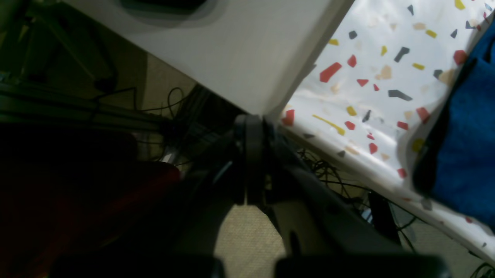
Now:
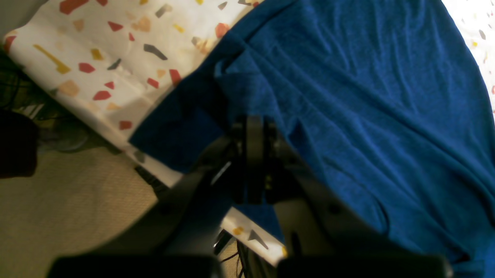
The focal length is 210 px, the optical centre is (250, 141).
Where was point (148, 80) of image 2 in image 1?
[398, 124]
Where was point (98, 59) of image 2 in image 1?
[353, 115]
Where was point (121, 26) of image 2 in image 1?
[367, 80]
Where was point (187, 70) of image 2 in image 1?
[432, 105]
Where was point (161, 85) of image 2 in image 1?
[410, 126]
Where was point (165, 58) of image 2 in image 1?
[410, 99]
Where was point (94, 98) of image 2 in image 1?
[370, 152]
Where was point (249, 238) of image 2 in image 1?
out of view
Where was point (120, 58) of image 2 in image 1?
[369, 110]
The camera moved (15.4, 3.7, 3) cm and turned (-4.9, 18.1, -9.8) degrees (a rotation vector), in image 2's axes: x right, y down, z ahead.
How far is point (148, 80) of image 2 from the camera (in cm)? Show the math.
Same point in image 1: (398, 124)
Lens distortion: small
Without the rotation = (398, 124) rotated by (4.9, -18.1, 9.8) degrees = (317, 126)
Disparity in x = 317 - 148 = 169 px
Pixels from centre = 317 - 250 = 67 px
Depth = (focal length × move right - pixels from centre × move ahead) / disparity = (210 × 15.4 - 67 × 3) / 169 = (3234 - 201) / 169 = 3033 / 169 = 17.9 cm
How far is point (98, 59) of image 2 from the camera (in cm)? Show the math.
Same point in image 1: (353, 115)
Lens distortion: small
Without the rotation = (353, 115) rotated by (4.9, -18.1, 9.8) degrees = (285, 111)
Disparity in x = 285 - 98 = 187 px
Pixels from centre = 285 - 250 = 35 px
Depth = (focal length × move right - pixels from centre × move ahead) / disparity = (210 × 15.4 - 35 × 3) / 187 = (3234 - 105) / 187 = 3129 / 187 = 16.7 cm
